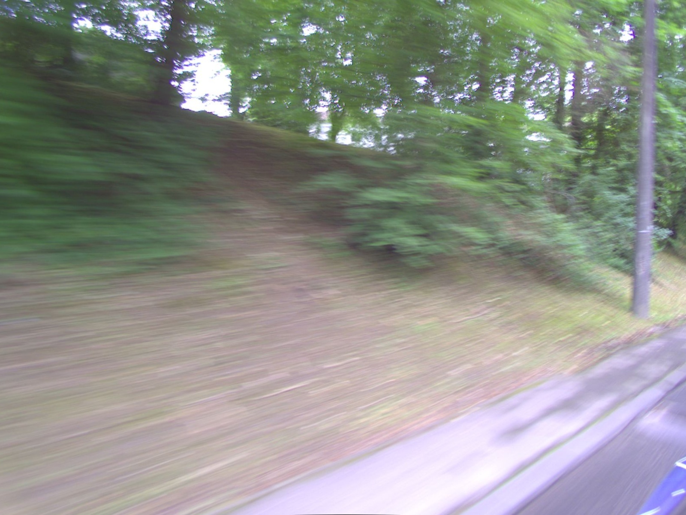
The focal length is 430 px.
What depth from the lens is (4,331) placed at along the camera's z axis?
10.5 ft

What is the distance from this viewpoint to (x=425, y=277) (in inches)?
268

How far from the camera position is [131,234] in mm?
4175

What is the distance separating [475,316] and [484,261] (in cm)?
244

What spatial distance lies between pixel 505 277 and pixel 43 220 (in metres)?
7.43

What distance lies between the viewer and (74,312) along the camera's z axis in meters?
3.60

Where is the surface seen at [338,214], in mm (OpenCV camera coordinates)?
(-69, -720, 7423)

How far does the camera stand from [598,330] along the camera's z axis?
705 cm

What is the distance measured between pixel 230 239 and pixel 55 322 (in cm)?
226

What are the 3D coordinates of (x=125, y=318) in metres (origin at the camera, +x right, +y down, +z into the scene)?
(-1.91, 0.51, 3.78)

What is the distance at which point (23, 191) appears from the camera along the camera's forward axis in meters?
4.03

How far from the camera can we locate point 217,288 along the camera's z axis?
180 inches

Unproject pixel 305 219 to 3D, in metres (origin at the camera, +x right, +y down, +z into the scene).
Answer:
(-0.60, -0.59, 6.81)

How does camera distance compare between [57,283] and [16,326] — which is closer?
[16,326]

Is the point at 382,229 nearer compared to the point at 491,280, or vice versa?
the point at 382,229

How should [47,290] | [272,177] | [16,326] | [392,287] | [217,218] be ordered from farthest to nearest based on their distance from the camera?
[272,177]
[392,287]
[217,218]
[47,290]
[16,326]

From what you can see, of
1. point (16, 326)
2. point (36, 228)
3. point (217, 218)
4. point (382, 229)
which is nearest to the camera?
point (16, 326)

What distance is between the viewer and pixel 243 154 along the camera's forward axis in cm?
796

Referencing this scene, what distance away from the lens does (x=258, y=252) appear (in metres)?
5.32

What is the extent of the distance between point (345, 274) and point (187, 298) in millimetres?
2324

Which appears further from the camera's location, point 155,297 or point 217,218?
point 217,218

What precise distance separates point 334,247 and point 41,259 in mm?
3450

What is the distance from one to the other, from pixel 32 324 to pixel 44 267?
68 centimetres
